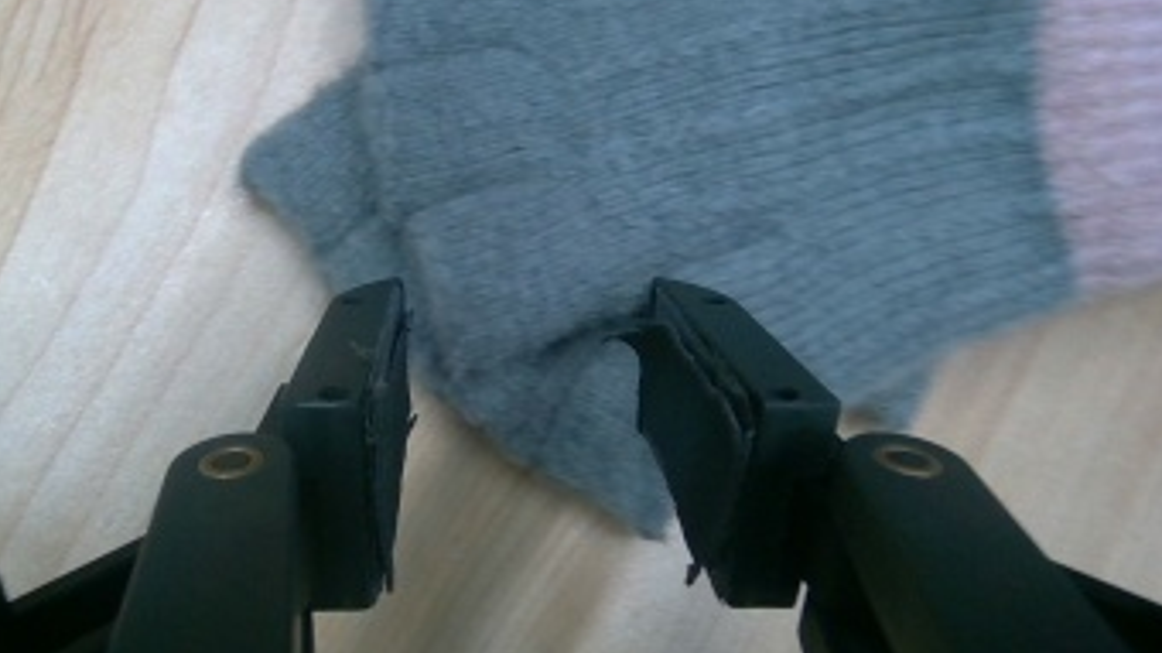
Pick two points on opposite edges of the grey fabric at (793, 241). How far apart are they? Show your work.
Physical size ~ 13.0 cm
Edges: (299, 241), (1064, 241)
Apparent size = 1064 - 299 = 765 px
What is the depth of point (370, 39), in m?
0.112
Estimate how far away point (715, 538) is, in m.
0.080
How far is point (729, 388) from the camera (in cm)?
7.9
